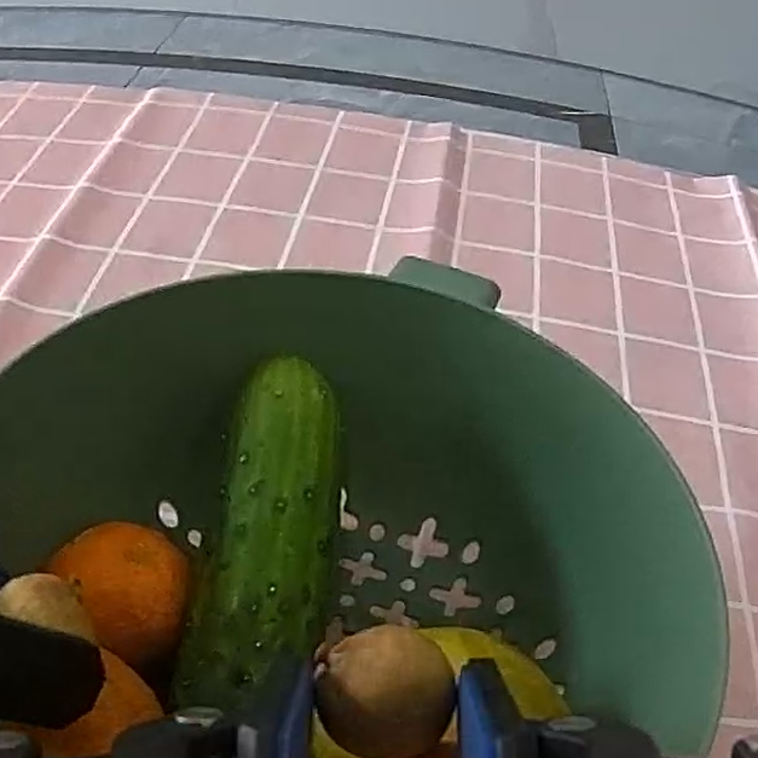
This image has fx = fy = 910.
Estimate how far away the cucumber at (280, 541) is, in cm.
23.1
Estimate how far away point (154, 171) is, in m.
0.424
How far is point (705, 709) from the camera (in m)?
0.176
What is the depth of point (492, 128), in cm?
130.0
